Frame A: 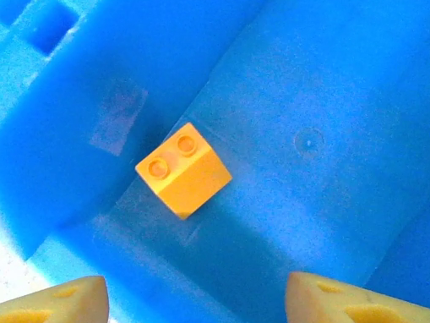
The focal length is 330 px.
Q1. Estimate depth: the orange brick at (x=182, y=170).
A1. 13.9cm

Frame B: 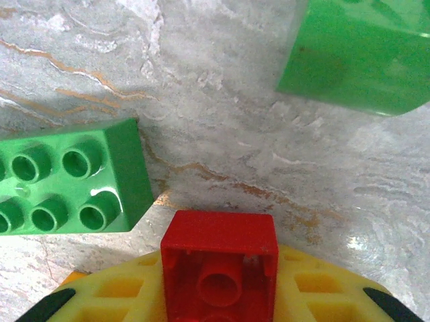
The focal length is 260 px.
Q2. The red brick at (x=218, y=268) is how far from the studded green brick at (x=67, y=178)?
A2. 5.0cm

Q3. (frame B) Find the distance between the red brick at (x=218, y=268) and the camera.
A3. 7.1cm

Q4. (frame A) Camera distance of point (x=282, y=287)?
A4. 16.5cm

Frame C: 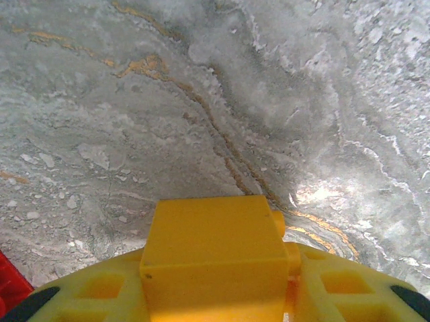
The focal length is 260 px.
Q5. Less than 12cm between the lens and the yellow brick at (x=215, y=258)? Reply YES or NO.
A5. YES

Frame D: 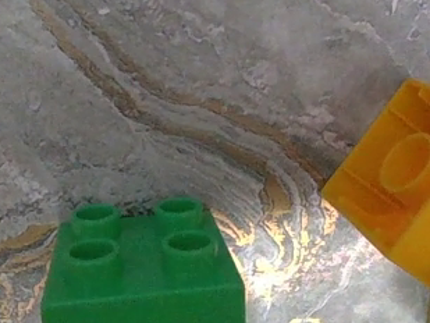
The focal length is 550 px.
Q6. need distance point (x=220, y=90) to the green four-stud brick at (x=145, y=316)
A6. 4.7cm

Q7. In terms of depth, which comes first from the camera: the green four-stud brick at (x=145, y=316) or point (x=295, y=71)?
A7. the green four-stud brick at (x=145, y=316)

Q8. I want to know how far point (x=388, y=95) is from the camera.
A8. 11.8cm

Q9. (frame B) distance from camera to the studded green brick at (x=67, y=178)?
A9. 7.5cm

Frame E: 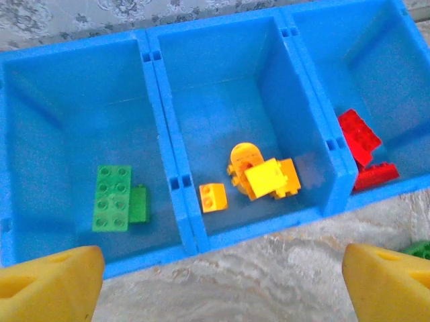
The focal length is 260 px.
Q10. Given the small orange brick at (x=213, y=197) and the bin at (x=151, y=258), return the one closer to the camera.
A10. the bin

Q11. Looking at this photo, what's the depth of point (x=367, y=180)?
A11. 32.7cm

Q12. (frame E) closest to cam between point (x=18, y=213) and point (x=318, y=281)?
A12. point (x=18, y=213)

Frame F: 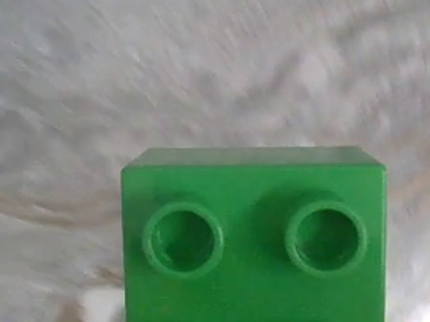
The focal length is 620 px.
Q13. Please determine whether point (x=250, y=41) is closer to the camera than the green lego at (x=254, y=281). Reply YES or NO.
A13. NO

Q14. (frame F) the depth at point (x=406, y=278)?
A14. 26.2cm

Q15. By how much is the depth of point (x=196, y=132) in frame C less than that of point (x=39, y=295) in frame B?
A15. 3.6cm

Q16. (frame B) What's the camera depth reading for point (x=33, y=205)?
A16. 8.0cm

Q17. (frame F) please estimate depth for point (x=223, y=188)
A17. 7.5cm

